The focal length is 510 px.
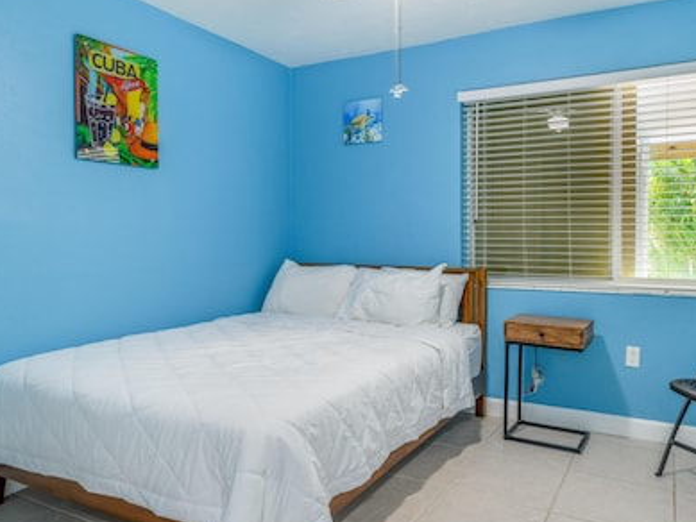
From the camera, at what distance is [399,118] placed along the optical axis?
3.41m

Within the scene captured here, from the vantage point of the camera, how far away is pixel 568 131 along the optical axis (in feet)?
9.37

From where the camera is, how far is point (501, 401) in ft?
10.1

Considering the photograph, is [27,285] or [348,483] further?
[27,285]

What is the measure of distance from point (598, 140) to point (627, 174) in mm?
257

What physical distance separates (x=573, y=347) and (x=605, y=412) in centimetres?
58

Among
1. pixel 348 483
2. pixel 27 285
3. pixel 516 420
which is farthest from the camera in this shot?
pixel 516 420

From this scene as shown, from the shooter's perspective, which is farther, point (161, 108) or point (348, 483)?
point (161, 108)

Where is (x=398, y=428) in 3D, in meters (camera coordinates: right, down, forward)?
(0.22, 0.68, 2.10)

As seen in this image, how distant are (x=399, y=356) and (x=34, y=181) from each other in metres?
1.84

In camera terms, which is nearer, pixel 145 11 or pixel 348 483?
pixel 348 483

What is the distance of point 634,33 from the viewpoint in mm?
2572

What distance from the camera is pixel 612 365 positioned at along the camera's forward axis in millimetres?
2703

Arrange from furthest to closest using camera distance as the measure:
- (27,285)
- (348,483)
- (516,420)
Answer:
1. (516,420)
2. (27,285)
3. (348,483)

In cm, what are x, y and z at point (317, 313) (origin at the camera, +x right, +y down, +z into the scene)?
(-17, 33, 332)

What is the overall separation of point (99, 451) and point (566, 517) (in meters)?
1.73

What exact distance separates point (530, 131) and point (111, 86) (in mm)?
2328

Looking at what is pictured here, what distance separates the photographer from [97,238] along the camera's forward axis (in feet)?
9.10

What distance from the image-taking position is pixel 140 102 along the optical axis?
2.92 meters

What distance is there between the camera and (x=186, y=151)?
126 inches

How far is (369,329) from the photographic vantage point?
2.82m

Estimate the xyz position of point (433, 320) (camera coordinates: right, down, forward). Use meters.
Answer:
(0.51, 0.35, 2.94)

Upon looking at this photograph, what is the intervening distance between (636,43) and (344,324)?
89.2 inches
